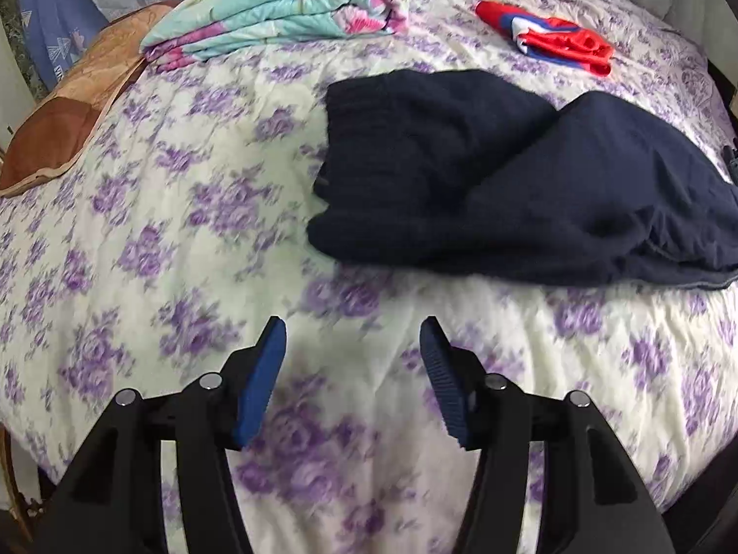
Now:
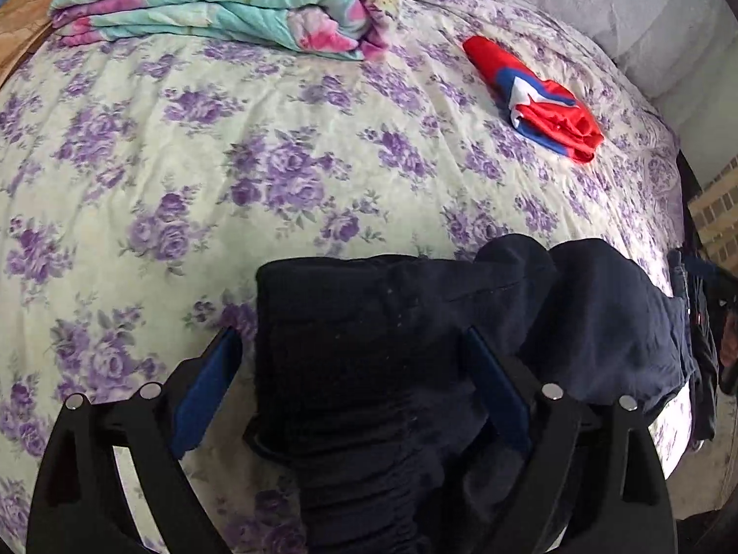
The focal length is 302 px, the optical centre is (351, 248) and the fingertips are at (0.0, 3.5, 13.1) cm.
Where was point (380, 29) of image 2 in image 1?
[395, 8]
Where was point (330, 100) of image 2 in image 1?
[373, 54]
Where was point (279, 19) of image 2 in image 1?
[326, 18]
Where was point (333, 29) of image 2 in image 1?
[364, 15]
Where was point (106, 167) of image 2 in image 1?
[231, 110]
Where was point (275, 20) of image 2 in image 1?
[324, 20]
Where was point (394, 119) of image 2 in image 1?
[421, 58]
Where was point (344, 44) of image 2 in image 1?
[375, 24]
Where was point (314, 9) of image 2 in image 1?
[347, 6]
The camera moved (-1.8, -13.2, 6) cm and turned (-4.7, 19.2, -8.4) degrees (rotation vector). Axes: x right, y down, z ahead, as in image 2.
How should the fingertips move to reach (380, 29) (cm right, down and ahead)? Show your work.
In image 1: (395, 8)
Lens distortion: too large to triangulate
Depth ≈ 22.4 cm
Right of the camera ≈ 2.7 cm
Down from the camera ≈ -20.3 cm
Offset = (right, down, depth) - fingertips = (2.7, -20.3, 22.4) - (0.0, 3.5, 13.1) = (2.7, -23.8, 9.3) cm
Between the fingers? no
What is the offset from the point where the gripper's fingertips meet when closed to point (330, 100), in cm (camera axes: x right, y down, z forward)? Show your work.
In image 1: (373, 54)
Lens distortion: too large to triangulate
Depth ≈ 21.3 cm
Right of the camera ≈ -1.6 cm
Down from the camera ≈ -11.5 cm
Offset = (right, down, depth) - fingertips = (-1.6, -11.5, 21.3) - (0.0, 3.5, 13.1) = (-1.6, -15.0, 8.2) cm
Between the fingers? no
